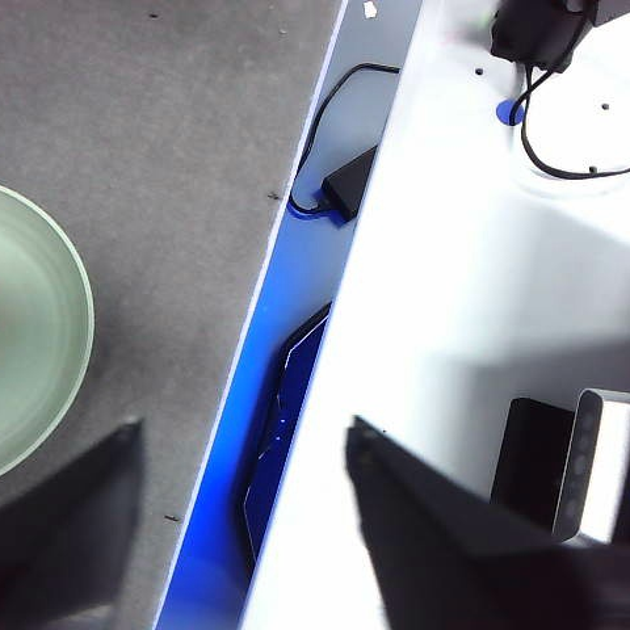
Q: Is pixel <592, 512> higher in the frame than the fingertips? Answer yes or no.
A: No.
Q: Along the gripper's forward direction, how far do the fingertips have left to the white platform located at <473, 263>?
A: Approx. 0.269 m.
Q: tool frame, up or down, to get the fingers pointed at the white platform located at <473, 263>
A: Down.
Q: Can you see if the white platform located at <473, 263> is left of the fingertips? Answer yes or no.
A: no
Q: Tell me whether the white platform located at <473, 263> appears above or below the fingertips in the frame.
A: Above.
